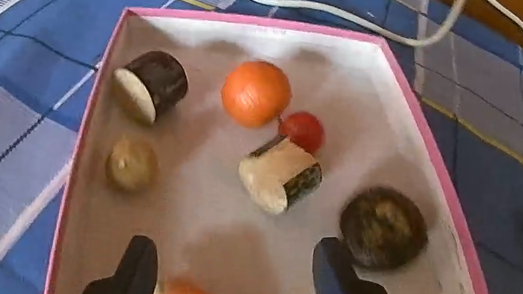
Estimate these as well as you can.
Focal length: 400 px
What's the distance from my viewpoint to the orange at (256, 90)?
21.6 cm
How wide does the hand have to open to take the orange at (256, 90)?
3.8 cm
